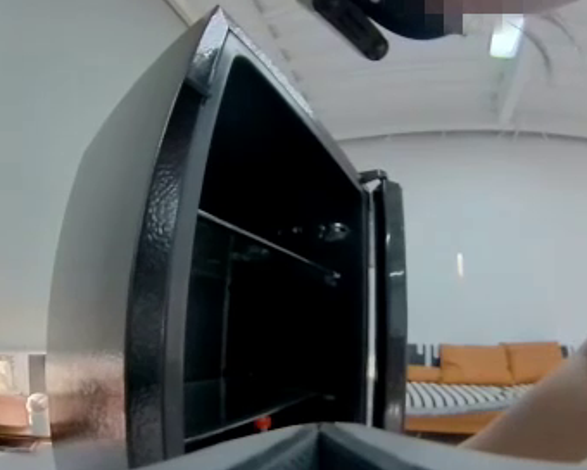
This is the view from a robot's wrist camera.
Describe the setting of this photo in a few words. Indoor room with pale walls
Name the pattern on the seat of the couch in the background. Stripes
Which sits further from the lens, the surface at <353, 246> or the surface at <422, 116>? surface at <422, 116>
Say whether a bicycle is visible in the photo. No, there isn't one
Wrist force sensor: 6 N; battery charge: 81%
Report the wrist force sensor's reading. 6 N
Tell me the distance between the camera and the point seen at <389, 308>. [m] 0.40
